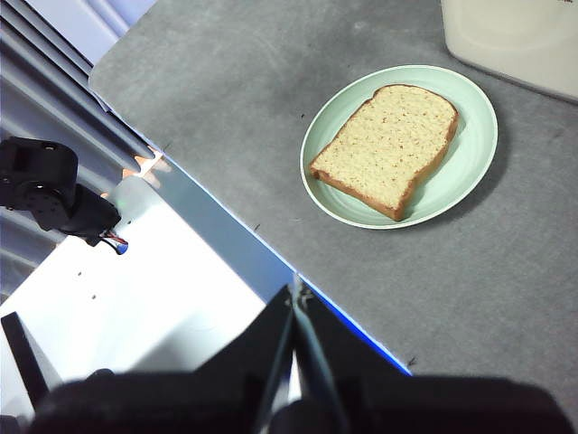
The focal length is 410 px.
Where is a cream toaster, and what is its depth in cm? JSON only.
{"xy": [511, 41], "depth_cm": 36.9}
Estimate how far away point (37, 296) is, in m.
0.545
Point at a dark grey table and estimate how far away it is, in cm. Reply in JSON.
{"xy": [270, 90], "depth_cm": 56.0}
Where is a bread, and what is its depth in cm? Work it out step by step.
Pixel: (387, 144)
Edges: (352, 197), (424, 89)
Size in the image = √((424 - 352)² + (197 - 89)²) = 130 px
Physical size ≈ 14.0 cm
Distance from the camera = focal length · physical size / size in the image = 410 · 14.0 / 130 = 44.2 cm
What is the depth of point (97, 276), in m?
0.521
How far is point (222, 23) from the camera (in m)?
0.671
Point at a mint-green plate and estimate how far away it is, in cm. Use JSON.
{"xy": [472, 158], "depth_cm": 39.9}
